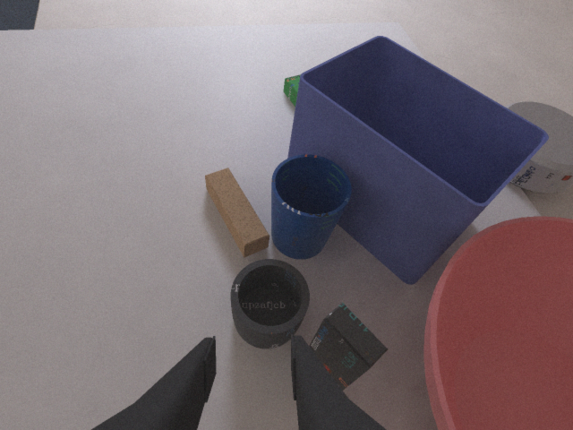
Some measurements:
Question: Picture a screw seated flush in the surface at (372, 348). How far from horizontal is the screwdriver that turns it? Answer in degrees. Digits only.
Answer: 90

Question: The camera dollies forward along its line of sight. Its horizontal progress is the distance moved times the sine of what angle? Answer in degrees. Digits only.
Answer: 35

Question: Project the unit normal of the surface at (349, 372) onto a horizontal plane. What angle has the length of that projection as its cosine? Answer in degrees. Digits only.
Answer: 0

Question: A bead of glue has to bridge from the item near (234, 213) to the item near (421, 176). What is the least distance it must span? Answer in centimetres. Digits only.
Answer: 4.2

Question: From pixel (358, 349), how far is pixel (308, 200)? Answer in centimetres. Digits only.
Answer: 13.6

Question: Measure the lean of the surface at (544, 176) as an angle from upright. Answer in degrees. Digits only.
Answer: 0

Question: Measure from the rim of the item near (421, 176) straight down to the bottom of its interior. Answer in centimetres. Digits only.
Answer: 9.0

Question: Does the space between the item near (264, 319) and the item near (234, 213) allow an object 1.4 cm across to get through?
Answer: Yes.

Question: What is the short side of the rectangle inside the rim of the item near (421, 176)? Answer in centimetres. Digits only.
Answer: 8.3

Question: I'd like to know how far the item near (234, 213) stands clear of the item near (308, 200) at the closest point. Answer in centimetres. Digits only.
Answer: 0.4

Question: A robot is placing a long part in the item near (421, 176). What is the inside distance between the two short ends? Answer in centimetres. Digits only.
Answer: 12.6

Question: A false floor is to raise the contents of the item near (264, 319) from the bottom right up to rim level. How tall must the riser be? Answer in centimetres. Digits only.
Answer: 2.7

